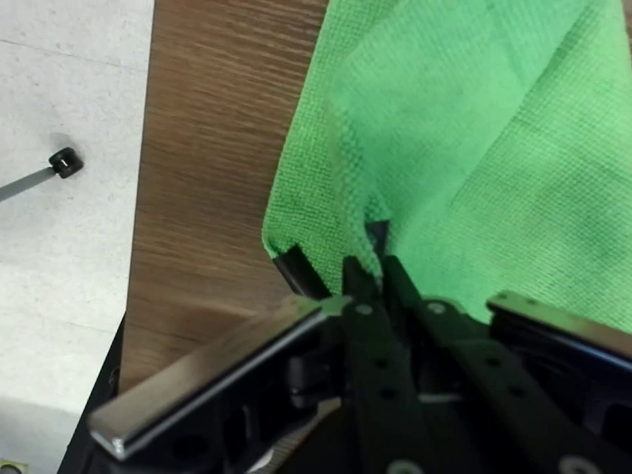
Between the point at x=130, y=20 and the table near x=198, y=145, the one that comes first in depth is the table near x=198, y=145.
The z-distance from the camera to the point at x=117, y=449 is 3.1 in.
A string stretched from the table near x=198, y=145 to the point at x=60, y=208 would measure 39.1 in.
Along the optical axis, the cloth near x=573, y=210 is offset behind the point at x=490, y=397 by 4.4 in.
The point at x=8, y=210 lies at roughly 42.1 in from the camera.
